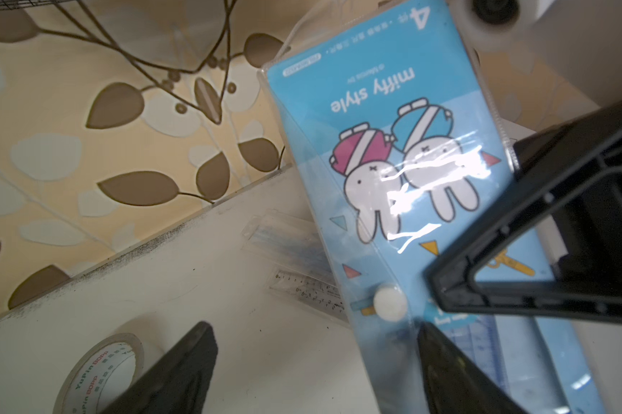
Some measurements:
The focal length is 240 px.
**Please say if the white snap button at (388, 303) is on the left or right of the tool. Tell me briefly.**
Hmm, right.

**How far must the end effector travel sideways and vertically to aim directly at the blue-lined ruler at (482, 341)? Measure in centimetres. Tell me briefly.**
Approximately 6.7 cm to the right and 0.3 cm down.

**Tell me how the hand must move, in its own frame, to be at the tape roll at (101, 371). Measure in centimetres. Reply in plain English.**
27.0 cm to the left, 23.2 cm down and 11.6 cm forward to reach the tape roll at (101, 371).

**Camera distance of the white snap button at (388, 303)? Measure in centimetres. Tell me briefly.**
I'd say 9.6 cm.

